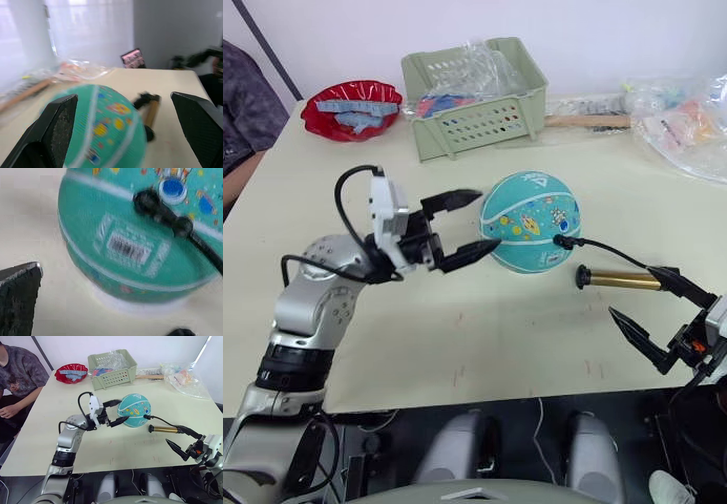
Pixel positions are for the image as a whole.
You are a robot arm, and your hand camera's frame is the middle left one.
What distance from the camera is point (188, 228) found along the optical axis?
0.210m

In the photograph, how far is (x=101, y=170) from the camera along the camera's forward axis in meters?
0.247

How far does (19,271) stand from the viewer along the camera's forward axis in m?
0.087

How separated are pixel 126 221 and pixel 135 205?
0.018 meters

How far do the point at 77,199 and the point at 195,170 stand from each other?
3.75 inches

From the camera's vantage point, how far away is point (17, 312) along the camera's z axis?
8.1 centimetres

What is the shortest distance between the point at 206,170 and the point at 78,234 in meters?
0.113

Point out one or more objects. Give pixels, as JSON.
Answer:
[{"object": "needle", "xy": [157, 210]}]

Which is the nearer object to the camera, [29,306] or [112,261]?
[29,306]

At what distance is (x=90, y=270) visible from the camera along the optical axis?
0.271 metres

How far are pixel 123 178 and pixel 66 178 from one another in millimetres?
63

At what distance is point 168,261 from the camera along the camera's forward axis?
9.48 inches

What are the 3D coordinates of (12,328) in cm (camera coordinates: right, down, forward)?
(-2.4, 1.8, 7.7)

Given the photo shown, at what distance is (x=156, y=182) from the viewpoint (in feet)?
0.764

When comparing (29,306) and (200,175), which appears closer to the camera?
(29,306)

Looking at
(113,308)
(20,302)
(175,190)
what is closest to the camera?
(20,302)

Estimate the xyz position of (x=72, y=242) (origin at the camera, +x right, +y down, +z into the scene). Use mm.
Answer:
(-33, -8, 273)

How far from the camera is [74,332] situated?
10.67 inches
